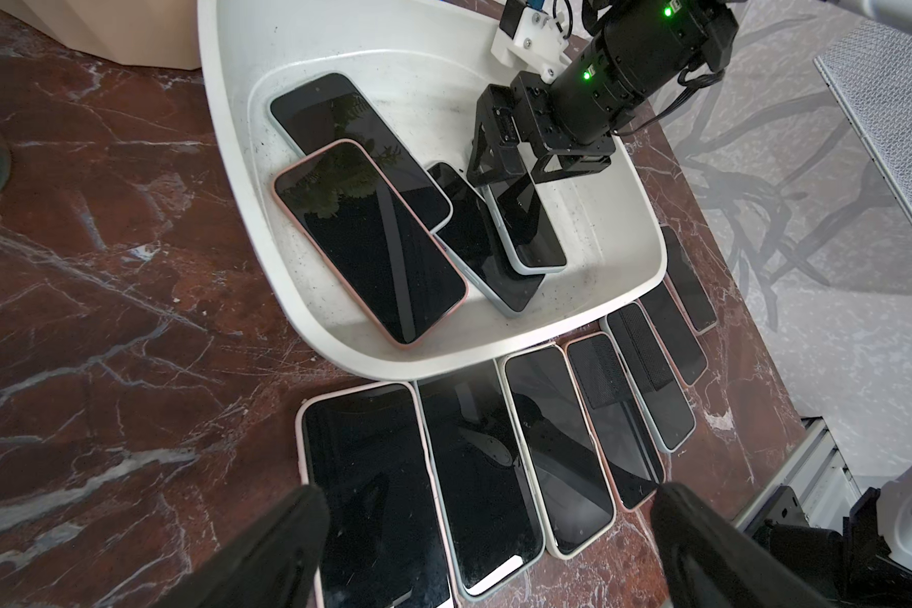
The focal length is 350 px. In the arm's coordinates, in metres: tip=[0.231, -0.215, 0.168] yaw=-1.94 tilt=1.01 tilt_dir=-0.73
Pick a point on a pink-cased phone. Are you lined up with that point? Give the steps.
Pink-cased phone: at (351, 291)
Spot straight below the gripper: (368, 492)
Error right in the picture ≈ -0.030 m
Error up in the picture ≈ 0.119 m
Picture right, in the arm's axes = (cos(yaw), sin(yaw)) = (cos(-1.94), sin(-1.94)) = (-0.361, -0.933)
Picture up, in the arm's axes = (-sin(yaw), cos(yaw)) = (0.933, -0.361)
Move = error right × picture right + error up × picture up = -0.030 × (-0.361, -0.933) + 0.119 × (0.933, -0.361) = (0.122, -0.015) m
Target = tip + move = (0.231, -0.215) + (0.122, -0.015) = (0.353, -0.230) m
Length of the move = √(0.122² + (-0.015)²) = 0.123 m
Lined up (within 0.02 m)? 0.123 ≥ 0.02, so no
